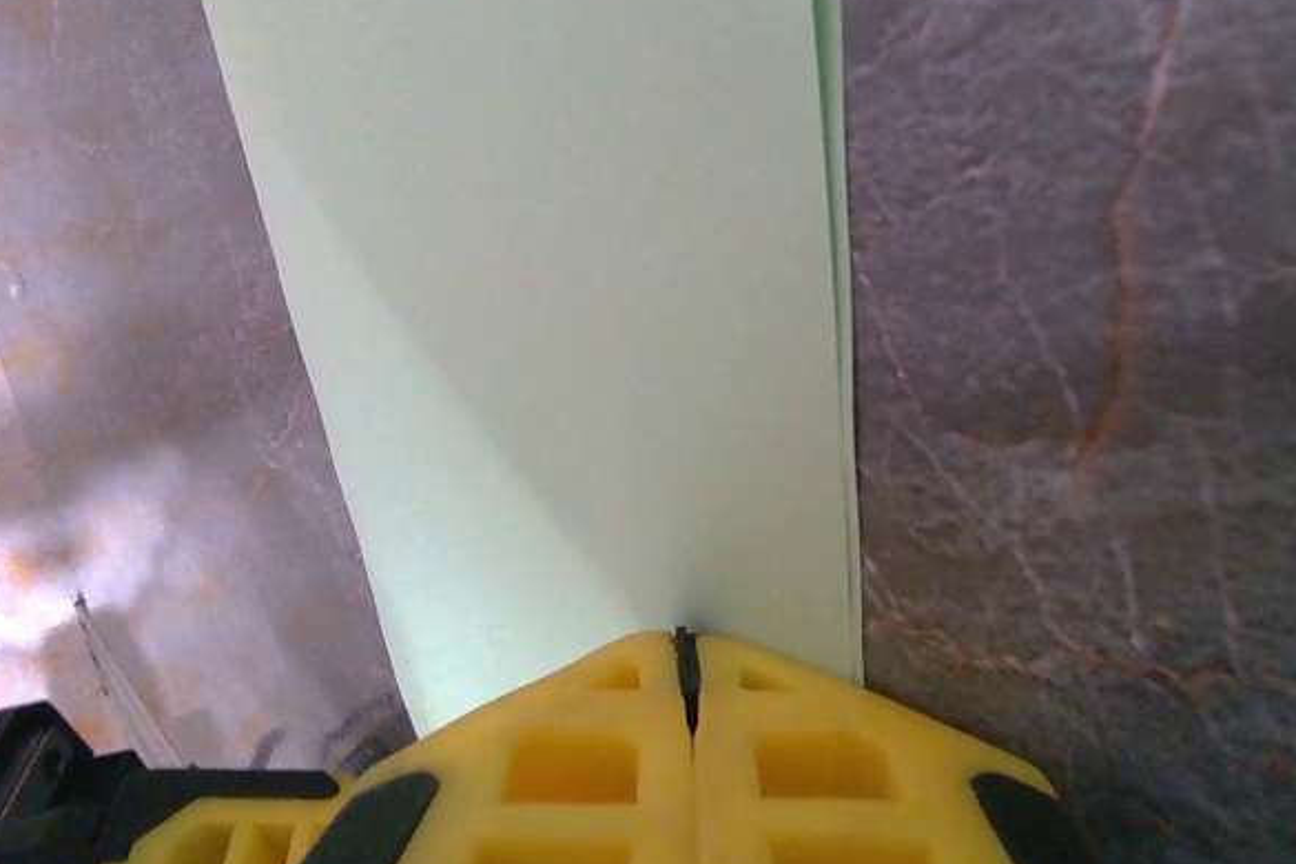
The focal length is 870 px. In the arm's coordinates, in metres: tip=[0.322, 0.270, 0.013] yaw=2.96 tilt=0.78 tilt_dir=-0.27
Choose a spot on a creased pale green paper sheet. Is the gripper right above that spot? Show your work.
Creased pale green paper sheet: at (535, 114)
Where the gripper would land: (707, 677)
Offset right in the image ≈ -0.022 m
Offset up in the image ≈ 0.058 m
Image right, in the arm's axes = (cos(yaw), sin(yaw)) = (cos(2.96), sin(2.96)) = (-0.984, 0.181)
Image up, in the arm's axes = (-sin(yaw), cos(yaw)) = (-0.181, -0.984)
Move = offset right * image right + offset up * image up = -0.022 * (-0.984, 0.181) + 0.058 * (-0.181, -0.984) = (0.011, -0.061) m
Target = tip + move = (0.322, 0.270) + (0.011, -0.061) = (0.333, 0.209) m
Length of the move = sqrt(0.011^2 + (-0.061)^2) = 0.062 m
Lined up (within 0.02 m)? 0.062 >= 0.02, so no
